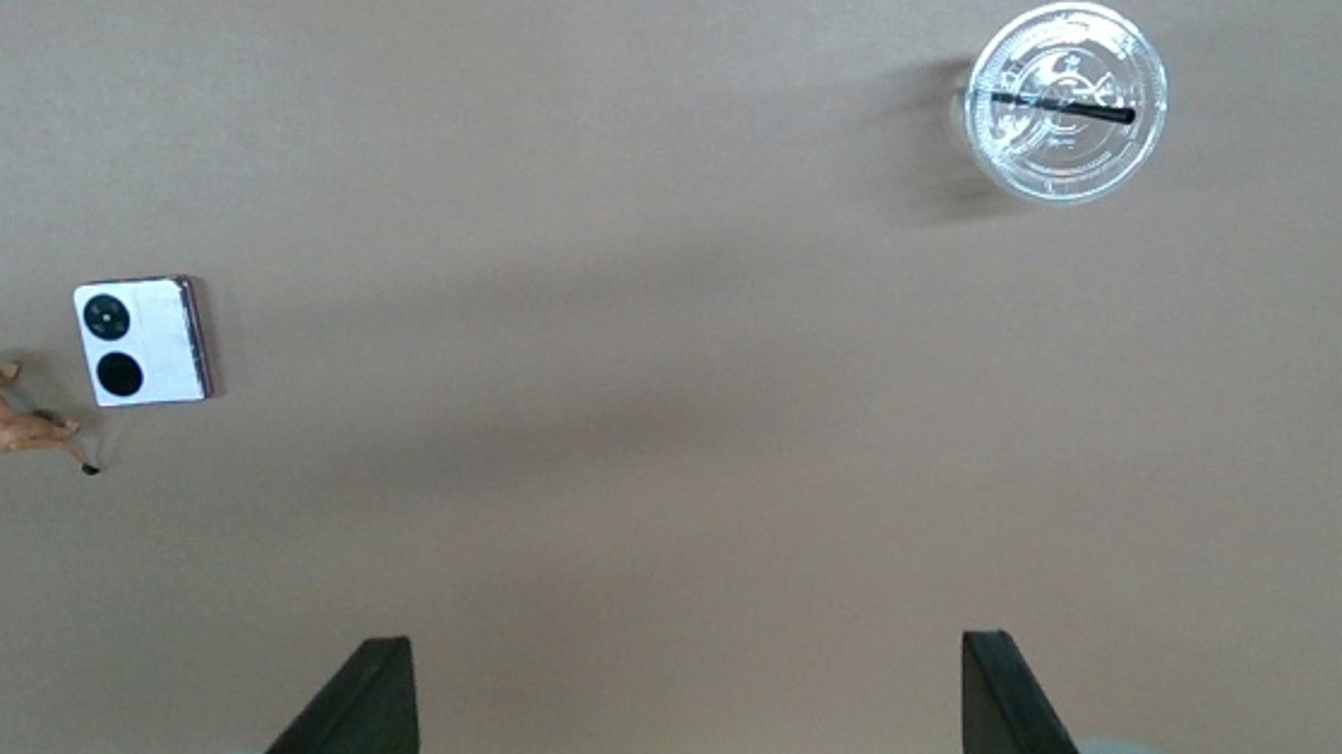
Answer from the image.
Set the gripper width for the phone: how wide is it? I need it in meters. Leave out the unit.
0.079
